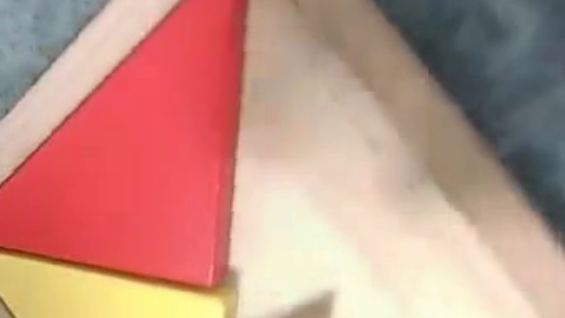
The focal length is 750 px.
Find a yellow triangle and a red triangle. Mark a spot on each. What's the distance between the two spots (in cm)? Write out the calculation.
Yellow triangle: pixel (75, 312), depth ≈ 18.9 cm
Red triangle: pixel (124, 192), depth ≈ 17.3 cm
Difference in the image plane ≈ 3.2 cm
Depth difference = 18.9 - 17.3 = 1.6 cm
Distance = √(difference in the image plane² + depth difference²) = √(3.2² + 1.6²) = 3.6 cm
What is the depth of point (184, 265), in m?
0.171
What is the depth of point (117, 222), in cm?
17.7
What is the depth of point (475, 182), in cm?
14.3
